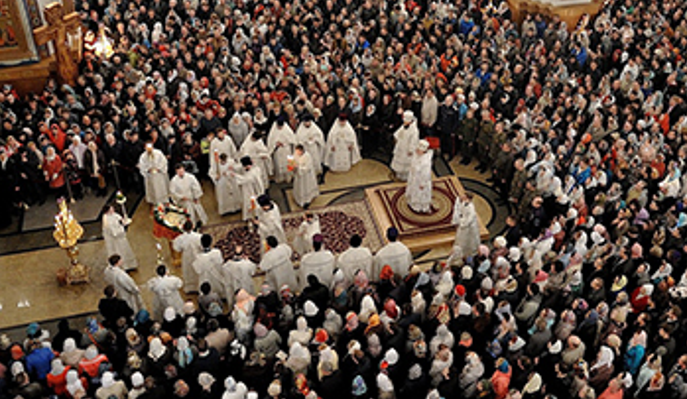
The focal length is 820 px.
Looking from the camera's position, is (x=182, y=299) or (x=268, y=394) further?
(x=182, y=299)

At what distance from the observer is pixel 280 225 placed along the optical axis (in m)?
11.4

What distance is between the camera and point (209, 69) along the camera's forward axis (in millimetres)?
14632

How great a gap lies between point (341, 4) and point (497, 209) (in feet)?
21.6

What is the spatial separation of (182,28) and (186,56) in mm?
1432

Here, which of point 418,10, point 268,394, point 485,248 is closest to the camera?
point 268,394

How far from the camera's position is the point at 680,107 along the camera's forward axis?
1310cm

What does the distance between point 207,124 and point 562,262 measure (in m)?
6.10

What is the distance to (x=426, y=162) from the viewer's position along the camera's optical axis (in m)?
12.0

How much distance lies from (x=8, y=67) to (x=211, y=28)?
369 cm

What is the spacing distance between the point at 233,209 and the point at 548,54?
6934 millimetres

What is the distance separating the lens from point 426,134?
45.8 ft

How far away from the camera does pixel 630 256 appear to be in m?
9.89

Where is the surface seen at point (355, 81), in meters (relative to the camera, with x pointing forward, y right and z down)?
(13.71, 0.21, -1.98)

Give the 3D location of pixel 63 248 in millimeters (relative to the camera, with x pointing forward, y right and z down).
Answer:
(11909, -3903, 689)

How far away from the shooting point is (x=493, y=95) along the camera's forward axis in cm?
1396

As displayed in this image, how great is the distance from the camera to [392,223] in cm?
1251

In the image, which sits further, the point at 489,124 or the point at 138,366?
the point at 489,124

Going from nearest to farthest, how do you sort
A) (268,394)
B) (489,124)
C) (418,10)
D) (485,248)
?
(268,394), (485,248), (489,124), (418,10)

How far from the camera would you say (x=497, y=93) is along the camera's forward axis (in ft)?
45.6

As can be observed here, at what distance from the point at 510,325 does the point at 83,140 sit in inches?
285

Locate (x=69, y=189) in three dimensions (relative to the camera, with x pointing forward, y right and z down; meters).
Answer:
(12.85, -4.13, -0.15)

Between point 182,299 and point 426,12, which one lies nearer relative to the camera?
point 182,299
